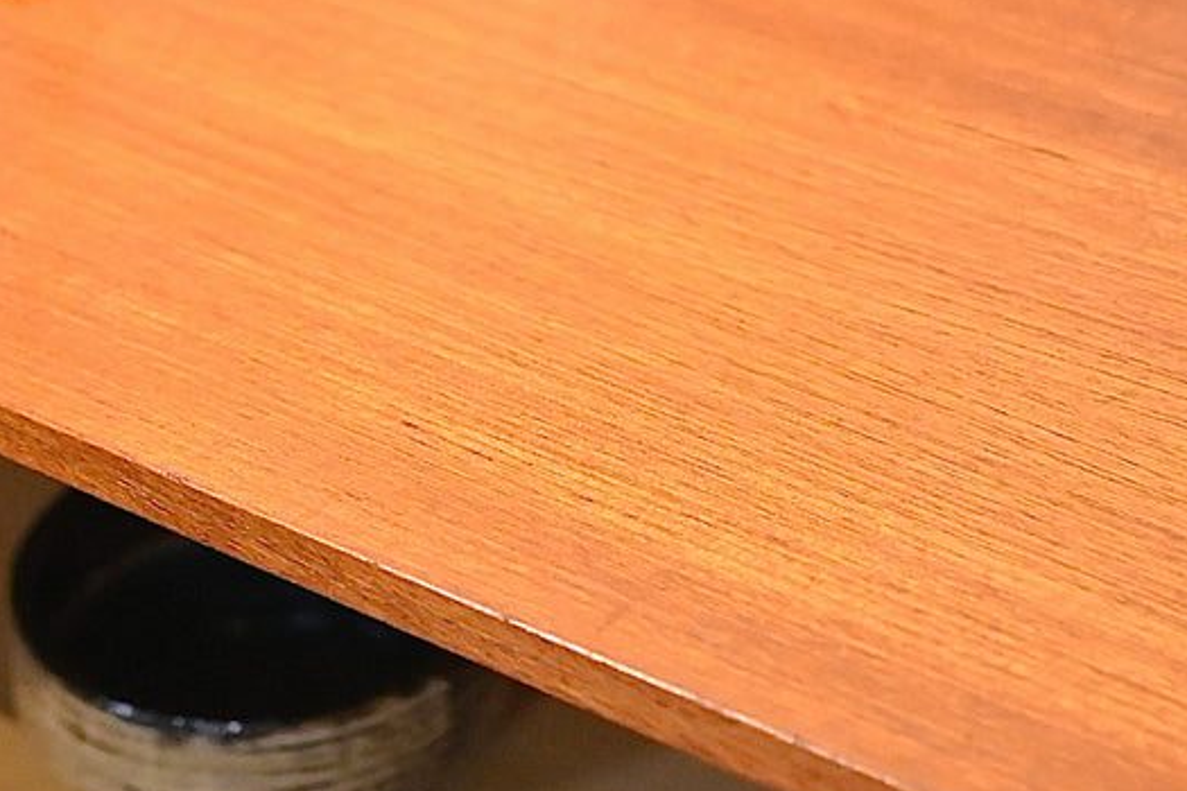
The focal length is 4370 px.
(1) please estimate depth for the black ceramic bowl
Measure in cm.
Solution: 131
